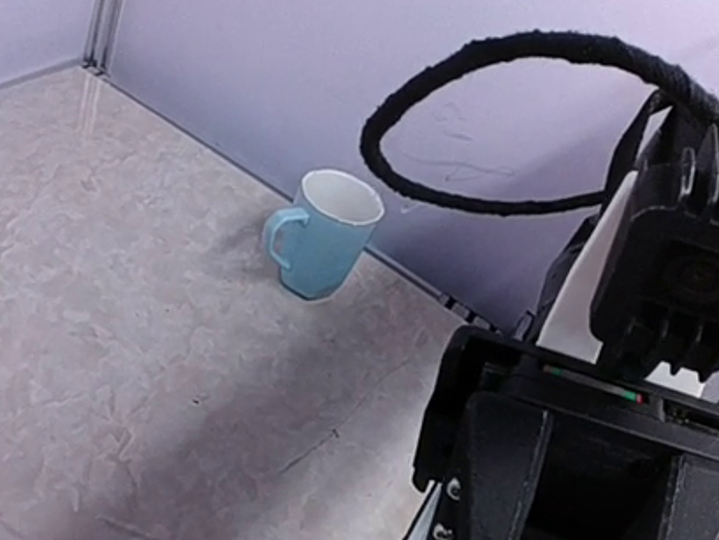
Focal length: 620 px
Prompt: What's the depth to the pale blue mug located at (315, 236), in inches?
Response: ~22.0 inches.

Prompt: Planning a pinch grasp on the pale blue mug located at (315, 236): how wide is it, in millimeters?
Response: ~85 millimeters.

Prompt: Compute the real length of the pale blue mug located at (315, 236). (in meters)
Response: ~0.124 meters.

